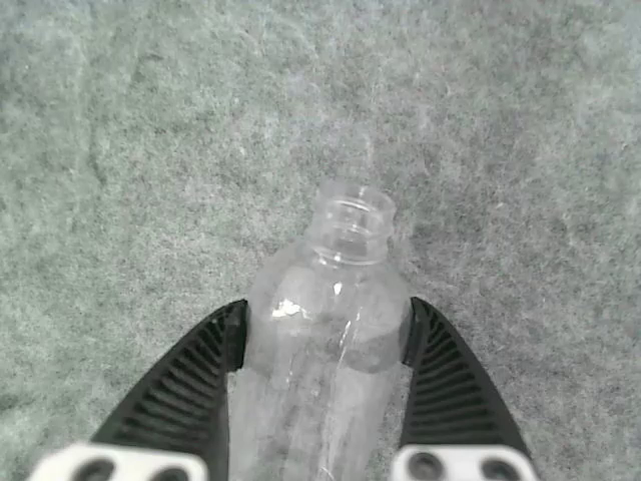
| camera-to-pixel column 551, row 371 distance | 6.5 inches |
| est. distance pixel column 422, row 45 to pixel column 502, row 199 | 2.4 inches |
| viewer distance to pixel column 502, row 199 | 6.4 inches |
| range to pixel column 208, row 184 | 6.3 inches |
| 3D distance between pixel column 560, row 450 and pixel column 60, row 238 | 7.6 inches |
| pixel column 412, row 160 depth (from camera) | 6.3 inches |
